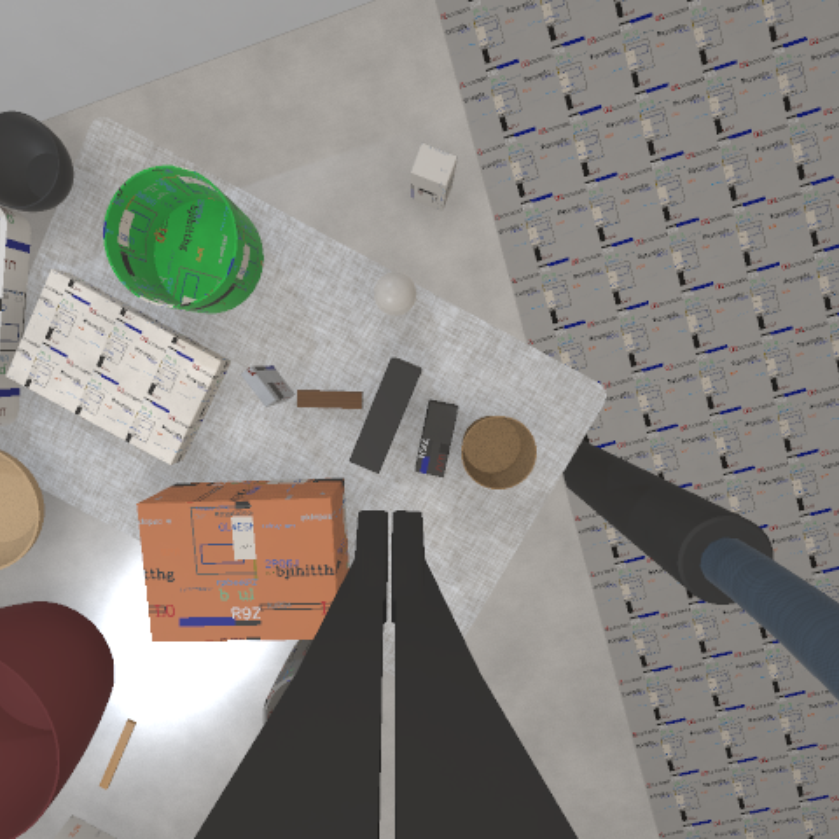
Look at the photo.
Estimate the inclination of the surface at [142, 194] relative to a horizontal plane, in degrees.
89
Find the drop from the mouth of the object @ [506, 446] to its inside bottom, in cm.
4
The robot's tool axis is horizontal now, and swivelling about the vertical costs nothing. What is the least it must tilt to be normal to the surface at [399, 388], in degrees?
90
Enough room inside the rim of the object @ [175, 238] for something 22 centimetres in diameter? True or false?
false
